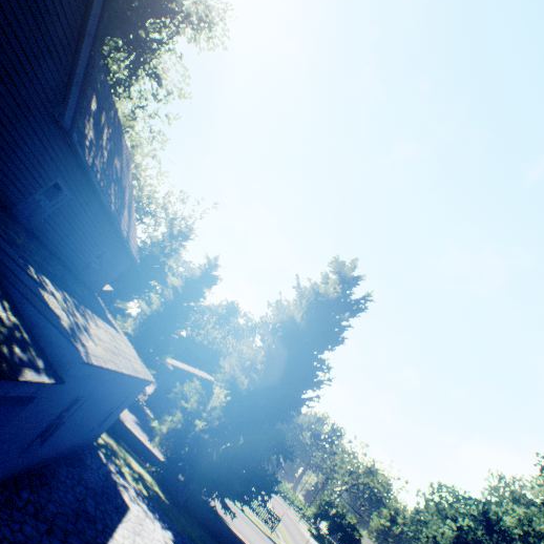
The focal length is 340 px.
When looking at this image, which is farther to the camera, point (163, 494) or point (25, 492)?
point (163, 494)

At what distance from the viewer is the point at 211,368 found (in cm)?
4800

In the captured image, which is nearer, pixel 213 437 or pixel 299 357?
pixel 213 437

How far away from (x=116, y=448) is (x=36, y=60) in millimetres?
15903

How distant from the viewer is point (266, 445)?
54.8 ft

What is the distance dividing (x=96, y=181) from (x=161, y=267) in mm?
50681

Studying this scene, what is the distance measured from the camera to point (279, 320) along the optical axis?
62.0 ft

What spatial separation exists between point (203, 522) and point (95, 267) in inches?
535

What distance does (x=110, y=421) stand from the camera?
13752 mm

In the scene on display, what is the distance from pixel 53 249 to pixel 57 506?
25.3 ft

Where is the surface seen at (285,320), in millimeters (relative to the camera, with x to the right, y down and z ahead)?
(669, 2742, 18874)

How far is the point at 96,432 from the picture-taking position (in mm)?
12653

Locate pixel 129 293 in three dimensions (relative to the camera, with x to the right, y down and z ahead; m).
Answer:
(-25.12, 3.81, 57.50)

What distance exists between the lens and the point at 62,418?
794cm

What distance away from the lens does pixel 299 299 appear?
795 inches

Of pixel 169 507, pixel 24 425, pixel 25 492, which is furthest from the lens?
pixel 169 507

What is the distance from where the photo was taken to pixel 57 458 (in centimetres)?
1027

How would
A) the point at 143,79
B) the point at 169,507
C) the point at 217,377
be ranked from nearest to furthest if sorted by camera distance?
the point at 169,507
the point at 217,377
the point at 143,79

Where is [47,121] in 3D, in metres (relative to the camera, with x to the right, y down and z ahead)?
(-5.51, -3.69, 7.91)

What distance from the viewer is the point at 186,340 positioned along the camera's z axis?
154ft

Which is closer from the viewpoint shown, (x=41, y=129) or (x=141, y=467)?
(x=41, y=129)

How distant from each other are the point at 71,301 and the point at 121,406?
684cm

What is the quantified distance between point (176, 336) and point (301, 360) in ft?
112
